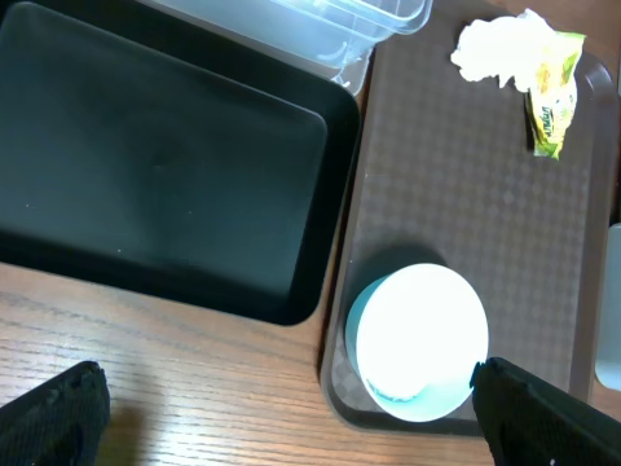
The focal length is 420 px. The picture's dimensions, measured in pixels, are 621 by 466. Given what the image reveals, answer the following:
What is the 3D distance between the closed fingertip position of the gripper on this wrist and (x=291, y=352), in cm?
24.7

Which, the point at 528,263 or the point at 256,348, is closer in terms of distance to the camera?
the point at 256,348

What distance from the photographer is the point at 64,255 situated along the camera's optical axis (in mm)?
279

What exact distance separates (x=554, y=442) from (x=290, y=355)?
278 mm

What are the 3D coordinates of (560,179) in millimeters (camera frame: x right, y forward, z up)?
(263, 455, 57)

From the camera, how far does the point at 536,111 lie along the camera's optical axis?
43.7cm

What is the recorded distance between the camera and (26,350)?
0.875ft

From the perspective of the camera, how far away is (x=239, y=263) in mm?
324

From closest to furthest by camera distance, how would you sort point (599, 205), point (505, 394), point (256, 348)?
point (505, 394) < point (256, 348) < point (599, 205)

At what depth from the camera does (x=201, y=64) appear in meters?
0.319

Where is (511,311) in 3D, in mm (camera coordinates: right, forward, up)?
(196, 420, -76)

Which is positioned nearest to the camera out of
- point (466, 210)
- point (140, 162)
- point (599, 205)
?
point (140, 162)

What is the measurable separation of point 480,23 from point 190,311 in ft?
1.188

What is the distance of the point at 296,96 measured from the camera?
1.119ft

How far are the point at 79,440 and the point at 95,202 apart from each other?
240mm

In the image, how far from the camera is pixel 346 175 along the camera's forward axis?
13.24 inches

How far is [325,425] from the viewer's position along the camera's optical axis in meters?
0.341

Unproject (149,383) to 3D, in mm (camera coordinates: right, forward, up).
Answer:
(-116, 293, -108)

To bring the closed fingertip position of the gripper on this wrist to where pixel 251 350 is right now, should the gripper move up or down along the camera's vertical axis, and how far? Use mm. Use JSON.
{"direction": "down", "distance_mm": 57}

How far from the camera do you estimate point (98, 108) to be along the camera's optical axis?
29.3 cm

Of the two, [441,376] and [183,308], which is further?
[441,376]

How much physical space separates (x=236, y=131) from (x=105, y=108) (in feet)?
0.316

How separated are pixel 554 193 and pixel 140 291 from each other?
1.364 feet

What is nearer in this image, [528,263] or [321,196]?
[321,196]

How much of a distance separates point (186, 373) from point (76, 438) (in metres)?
0.234

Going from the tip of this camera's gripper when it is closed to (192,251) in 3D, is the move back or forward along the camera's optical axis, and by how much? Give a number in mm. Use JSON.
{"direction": "forward", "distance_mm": 216}

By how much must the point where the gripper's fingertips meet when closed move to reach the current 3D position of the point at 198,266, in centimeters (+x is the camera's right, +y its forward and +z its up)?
(-7.8, 21.7, 0.9)
